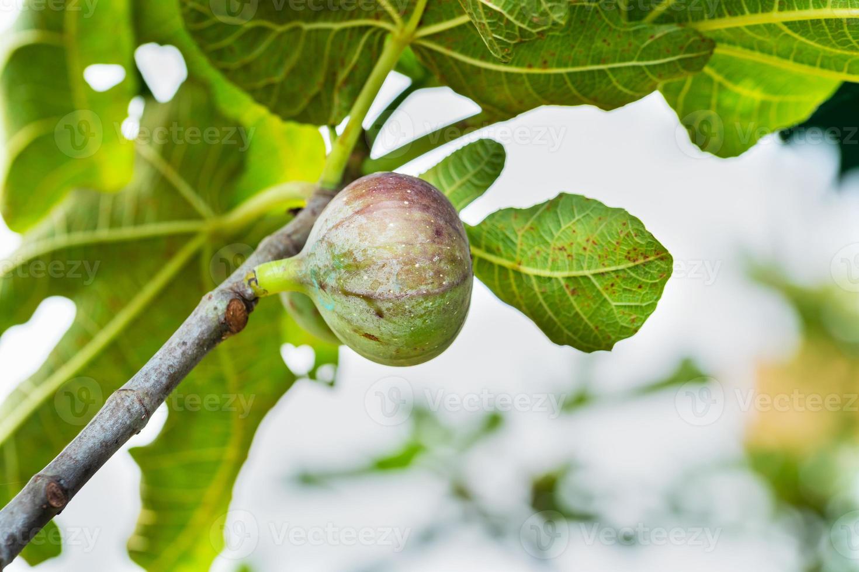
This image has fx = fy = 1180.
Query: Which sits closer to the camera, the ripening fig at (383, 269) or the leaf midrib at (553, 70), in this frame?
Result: the ripening fig
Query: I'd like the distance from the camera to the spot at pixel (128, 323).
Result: about 41.4 cm
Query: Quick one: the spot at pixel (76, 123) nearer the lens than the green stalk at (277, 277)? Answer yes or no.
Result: no
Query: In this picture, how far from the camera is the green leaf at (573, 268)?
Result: about 32.0 cm
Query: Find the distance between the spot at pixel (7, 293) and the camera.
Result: about 40.5 cm
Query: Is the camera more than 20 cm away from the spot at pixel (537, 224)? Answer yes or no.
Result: yes
